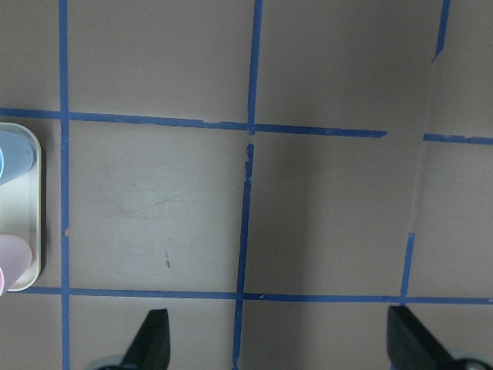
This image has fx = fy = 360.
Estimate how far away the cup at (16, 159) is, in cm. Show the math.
Physical span ≈ 5.3 cm
Edges: (16, 133), (16, 176)
Span in pixels = 176 - 133 = 43 px
Depth = focal length × physical span / span in pixels = 360 × 5.3 / 43 = 44.4 cm
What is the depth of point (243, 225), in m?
0.495
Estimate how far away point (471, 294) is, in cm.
53.5
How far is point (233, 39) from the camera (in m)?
0.455
